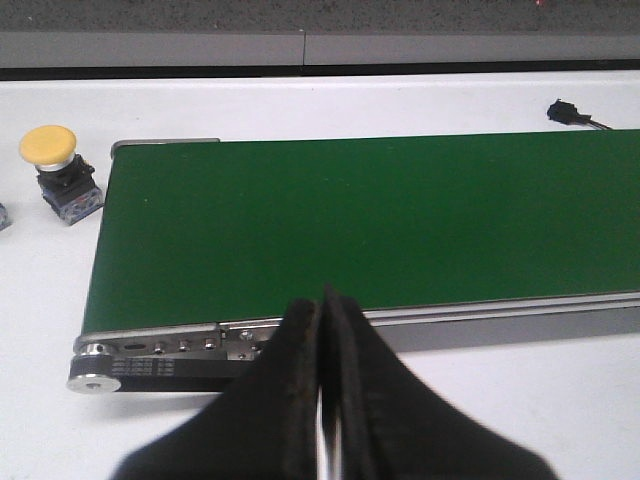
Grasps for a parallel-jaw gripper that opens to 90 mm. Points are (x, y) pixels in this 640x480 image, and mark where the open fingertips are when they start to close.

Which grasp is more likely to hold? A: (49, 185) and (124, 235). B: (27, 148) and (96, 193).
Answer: B

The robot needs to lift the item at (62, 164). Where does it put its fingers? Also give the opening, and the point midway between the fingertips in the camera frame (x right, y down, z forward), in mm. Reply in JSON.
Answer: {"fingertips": [[19, 185], [100, 155]], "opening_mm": 59, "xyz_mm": [-199, -36, 378]}

